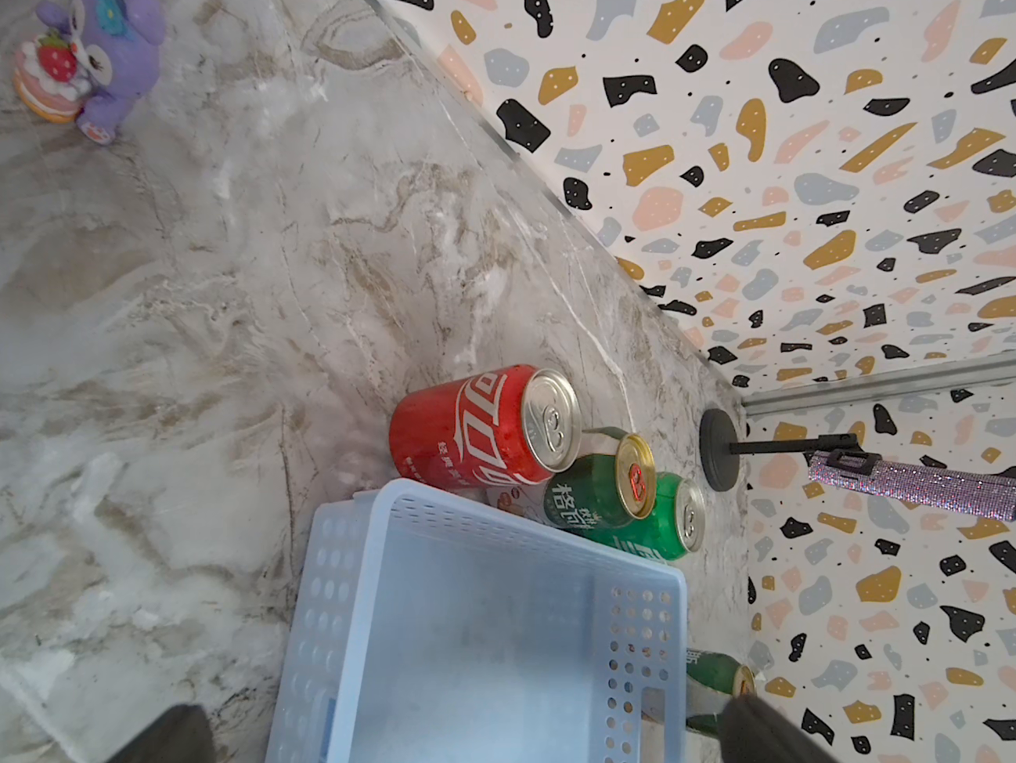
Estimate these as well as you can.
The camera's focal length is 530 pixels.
Between the red can at pixel (486,429) and the bright green can at pixel (658,536), which is nearer the lens? Reply in plain English. The red can is closer to the camera.
Exceeds 3.7 cm in width: the red can at pixel (486,429)? Return a boolean. true
Work out how long the red can at pixel (486,429) is. In cm, please. Reply in plain English. I make the red can at pixel (486,429) about 12.0 cm.
I'd like to know the distance between the bright green can at pixel (658,536) and the red can at pixel (486,429). In cm, please. Reply in plain English. They're about 18.5 cm apart.
